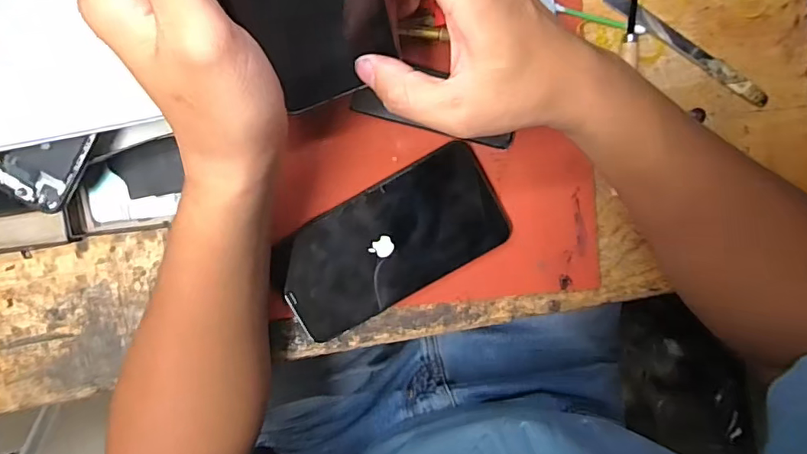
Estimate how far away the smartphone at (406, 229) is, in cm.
34.5
